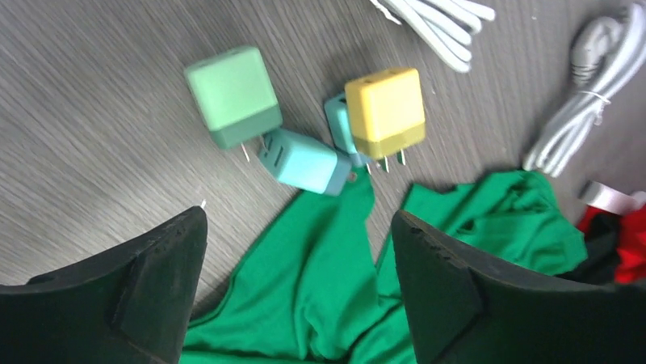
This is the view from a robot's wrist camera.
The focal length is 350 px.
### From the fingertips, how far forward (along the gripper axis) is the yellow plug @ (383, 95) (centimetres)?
7.3

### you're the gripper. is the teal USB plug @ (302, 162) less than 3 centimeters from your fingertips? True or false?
False.

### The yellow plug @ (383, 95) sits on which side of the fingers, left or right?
right

